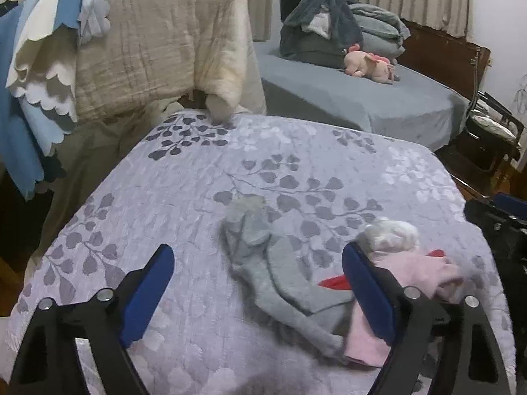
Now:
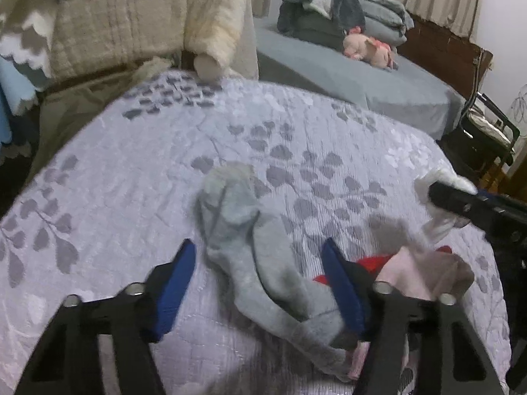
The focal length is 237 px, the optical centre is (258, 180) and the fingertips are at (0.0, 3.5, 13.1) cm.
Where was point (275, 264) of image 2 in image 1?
[284, 273]
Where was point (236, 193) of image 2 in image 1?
[252, 221]
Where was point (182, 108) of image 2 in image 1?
[200, 147]
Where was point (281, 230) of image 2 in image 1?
[288, 247]
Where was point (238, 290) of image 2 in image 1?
[257, 293]
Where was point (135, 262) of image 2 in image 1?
[175, 279]
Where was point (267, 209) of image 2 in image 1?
[276, 231]
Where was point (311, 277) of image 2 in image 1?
[315, 283]
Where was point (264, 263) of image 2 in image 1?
[276, 272]
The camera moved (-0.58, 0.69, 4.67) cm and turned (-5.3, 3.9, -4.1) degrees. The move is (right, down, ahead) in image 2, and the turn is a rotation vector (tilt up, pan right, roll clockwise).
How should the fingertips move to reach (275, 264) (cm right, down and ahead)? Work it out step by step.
Same point in image 1: (284, 273)
Lens distortion: too large to triangulate
Depth by eye: about 13.0 cm
Right of the camera: about 1.0 cm
Down from the camera: about 4.8 cm
Offset = (right, down, depth) - fingertips = (1.0, 4.8, 13.0) - (0.0, 3.5, 13.1) = (1.0, 1.3, -0.1) cm
Would the fingertips close on that exact spot? maybe
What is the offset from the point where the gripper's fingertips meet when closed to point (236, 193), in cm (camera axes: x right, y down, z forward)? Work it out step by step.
Same point in image 1: (252, 221)
Lens distortion: small
Without the rotation = (252, 221) rotated by (5.3, -3.9, 4.1) degrees = (234, 198)
Disparity in y = 198 - 193 = 5 px, too small to triangulate
Depth by eye: about 15.1 cm
Right of the camera = (x - centre x) * depth / focal length = (236 - 258) * 15.1 / 237 = -1.4 cm
Down from the camera = (y - centre y) * depth / focal length = (193 - 180) * 15.1 / 237 = 0.8 cm
Offset = (right, down, depth) - fingertips = (-1.4, 0.8, 15.1) - (0.0, 3.5, 13.1) = (-1.4, -2.7, 2.0) cm
Would the fingertips close on that exact spot? no
